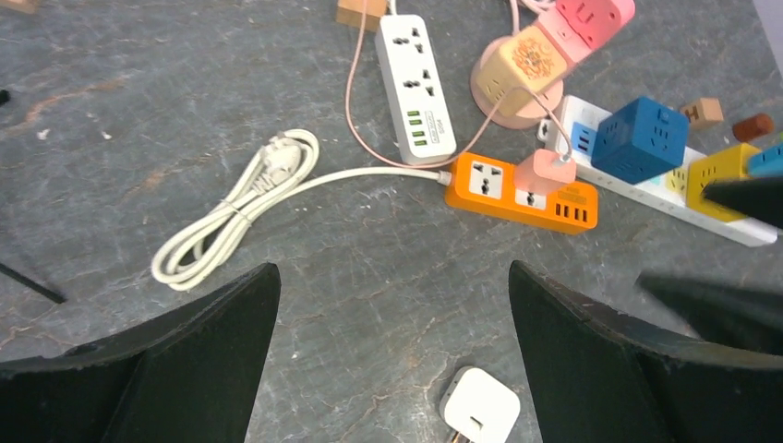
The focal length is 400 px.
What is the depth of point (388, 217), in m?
0.39
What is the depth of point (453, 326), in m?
0.39
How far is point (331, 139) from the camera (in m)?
0.40
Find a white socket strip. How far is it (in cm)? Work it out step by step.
Location: (406, 57)
Opposite edges: (387, 94), (439, 81)
Size in pixels = sqrt((439 - 387)^2 + (94 - 81)^2) = 54 px
Real size ≈ 5.5 cm
Depth = focal length * real size / size in pixels = 400 * 5.5 / 54 = 40.7 cm
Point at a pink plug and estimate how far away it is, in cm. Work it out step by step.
Location: (545, 174)
Opposite edges: (516, 165), (574, 180)
Size in pixels = sqrt((574 - 516)^2 + (180 - 165)^2) = 60 px
Real size ≈ 5.4 cm
Depth = focal length * real size / size in pixels = 400 * 5.4 / 60 = 36.0 cm
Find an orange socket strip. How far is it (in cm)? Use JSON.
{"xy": [482, 193], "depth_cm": 38.9}
